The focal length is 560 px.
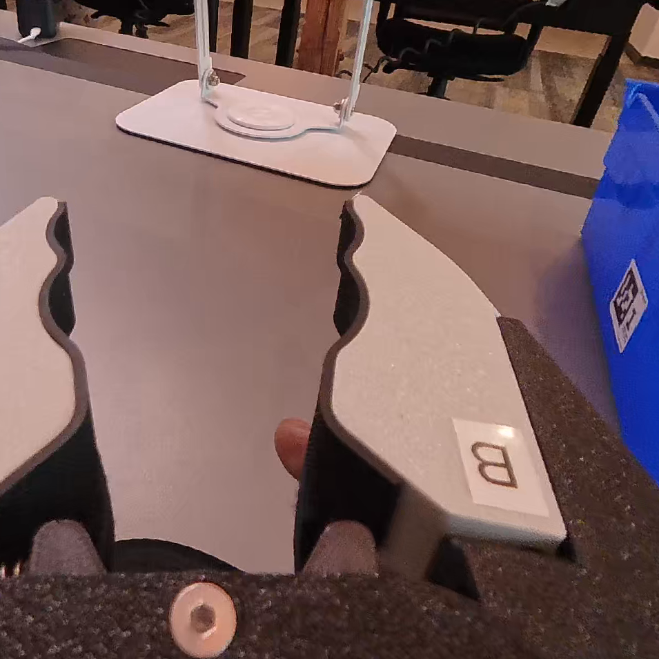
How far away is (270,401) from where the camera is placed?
247mm

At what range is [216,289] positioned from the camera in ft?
0.968

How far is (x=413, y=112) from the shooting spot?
57.8 cm

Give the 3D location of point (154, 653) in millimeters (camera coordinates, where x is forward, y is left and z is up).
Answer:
(51, 16, -27)

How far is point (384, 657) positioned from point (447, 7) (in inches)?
73.36

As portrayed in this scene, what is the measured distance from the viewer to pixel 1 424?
0.221ft

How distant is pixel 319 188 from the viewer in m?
0.408

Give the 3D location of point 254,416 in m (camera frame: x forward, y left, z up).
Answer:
(0.240, 0.034, -0.034)

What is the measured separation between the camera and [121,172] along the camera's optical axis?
0.370 m

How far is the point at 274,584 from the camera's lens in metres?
0.058

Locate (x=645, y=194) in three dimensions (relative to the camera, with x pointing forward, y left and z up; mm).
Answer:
(299, -147, 69)

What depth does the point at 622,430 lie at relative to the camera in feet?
0.901

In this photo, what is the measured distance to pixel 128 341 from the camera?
252mm
